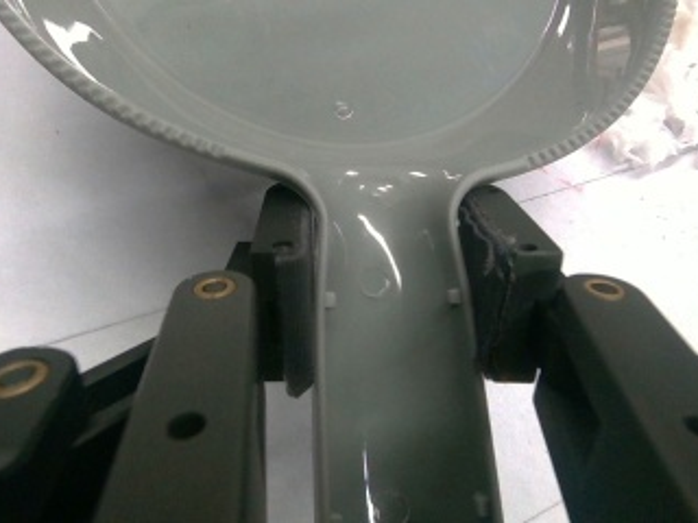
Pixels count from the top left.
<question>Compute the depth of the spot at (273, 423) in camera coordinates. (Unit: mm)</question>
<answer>130 mm</answer>
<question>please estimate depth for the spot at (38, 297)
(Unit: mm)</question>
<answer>128 mm</answer>
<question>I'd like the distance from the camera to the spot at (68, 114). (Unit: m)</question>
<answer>0.146 m</answer>
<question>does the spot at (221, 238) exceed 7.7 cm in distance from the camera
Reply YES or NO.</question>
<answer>YES</answer>
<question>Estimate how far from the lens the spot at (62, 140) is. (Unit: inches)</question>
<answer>5.6 in</answer>
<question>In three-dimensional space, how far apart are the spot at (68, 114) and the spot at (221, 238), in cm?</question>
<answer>6.2 cm</answer>
